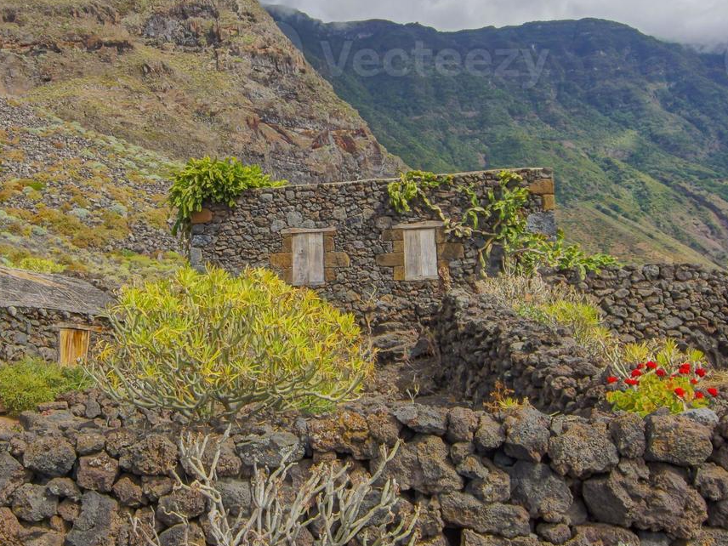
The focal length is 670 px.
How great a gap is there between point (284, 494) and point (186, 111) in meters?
64.3

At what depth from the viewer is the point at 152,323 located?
5.80m

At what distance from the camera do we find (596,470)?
488 cm

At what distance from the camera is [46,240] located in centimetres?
2887

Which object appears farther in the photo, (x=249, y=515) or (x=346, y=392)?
(x=346, y=392)

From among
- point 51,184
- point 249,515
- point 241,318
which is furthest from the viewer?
point 51,184

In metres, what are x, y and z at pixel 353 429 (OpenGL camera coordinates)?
(-0.10, -1.16, -5.06)

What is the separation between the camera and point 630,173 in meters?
81.0

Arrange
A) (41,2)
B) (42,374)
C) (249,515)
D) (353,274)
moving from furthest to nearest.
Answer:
(41,2) > (353,274) > (42,374) > (249,515)

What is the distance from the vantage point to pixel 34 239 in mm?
28309

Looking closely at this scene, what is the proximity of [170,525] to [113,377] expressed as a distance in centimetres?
257

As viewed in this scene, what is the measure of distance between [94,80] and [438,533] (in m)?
68.6

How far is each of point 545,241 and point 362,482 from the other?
9.51 meters

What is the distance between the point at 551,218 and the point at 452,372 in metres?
4.49

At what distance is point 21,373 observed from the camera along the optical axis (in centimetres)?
1022

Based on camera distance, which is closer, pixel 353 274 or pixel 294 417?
pixel 294 417

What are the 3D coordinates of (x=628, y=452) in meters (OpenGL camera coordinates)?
(1.75, -1.21, -4.90)

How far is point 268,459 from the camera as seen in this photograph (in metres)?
4.93

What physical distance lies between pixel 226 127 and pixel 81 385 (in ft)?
190

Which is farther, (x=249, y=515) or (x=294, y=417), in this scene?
(x=294, y=417)

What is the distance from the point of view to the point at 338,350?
290 inches

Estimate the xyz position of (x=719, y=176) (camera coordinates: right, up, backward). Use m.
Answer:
(40.55, 11.26, -84.98)

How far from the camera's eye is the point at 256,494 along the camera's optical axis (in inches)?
168
